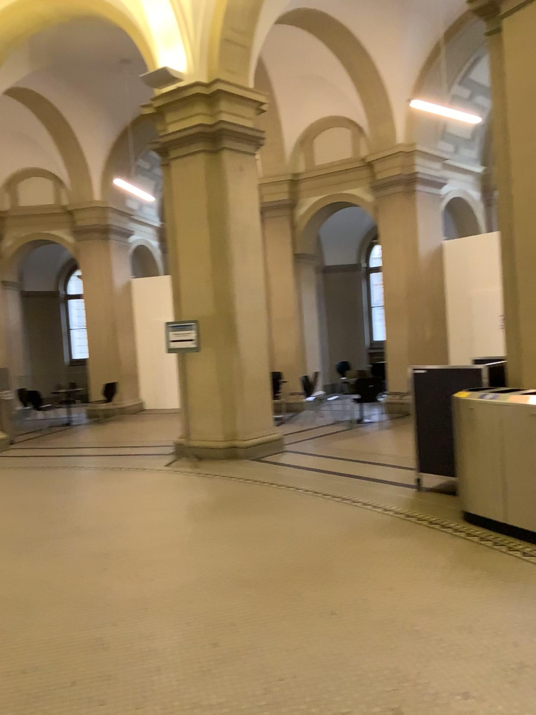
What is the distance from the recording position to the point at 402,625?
308 cm

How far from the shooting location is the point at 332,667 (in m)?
2.75

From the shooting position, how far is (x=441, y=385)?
15.9 ft

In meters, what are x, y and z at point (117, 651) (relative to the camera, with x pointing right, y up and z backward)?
(-0.77, -1.50, -3.02)

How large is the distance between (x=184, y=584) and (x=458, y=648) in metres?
1.71

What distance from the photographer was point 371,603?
3.34 meters

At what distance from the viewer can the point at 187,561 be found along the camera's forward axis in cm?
414

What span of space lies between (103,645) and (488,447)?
9.27 feet

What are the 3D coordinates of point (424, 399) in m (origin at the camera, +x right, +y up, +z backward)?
(1.30, -0.37, -4.98)

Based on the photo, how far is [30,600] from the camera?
145 inches

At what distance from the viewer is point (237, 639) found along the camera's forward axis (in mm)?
3045

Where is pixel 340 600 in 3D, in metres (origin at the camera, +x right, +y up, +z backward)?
(0.41, -1.40, -3.40)

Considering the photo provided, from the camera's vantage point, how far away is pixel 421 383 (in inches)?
195

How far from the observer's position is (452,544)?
163 inches
